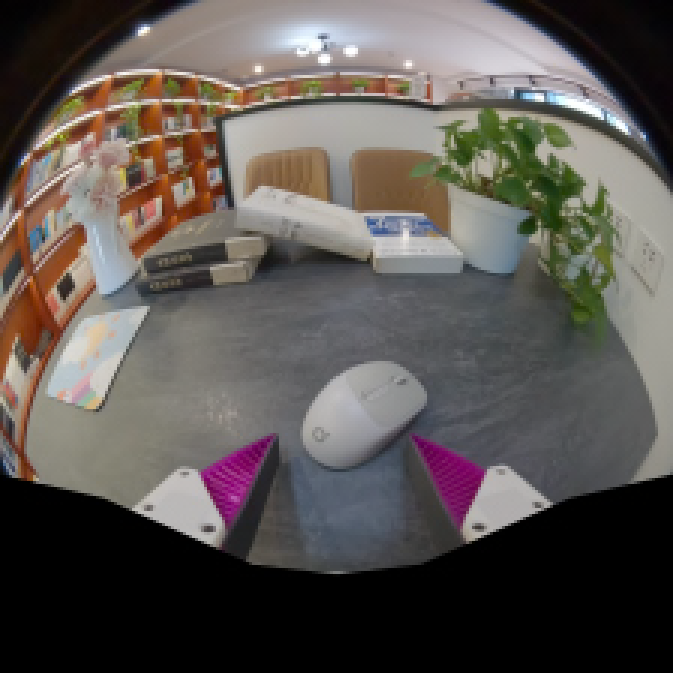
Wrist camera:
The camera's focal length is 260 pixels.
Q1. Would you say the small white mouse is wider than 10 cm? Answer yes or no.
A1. no

